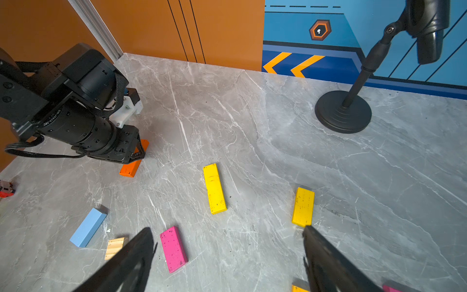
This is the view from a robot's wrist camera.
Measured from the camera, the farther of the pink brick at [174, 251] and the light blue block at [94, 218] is the light blue block.
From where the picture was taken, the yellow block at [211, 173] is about 0.340 m away.
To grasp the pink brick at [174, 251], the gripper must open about 0.033 m.
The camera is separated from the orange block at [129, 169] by 0.370 m.
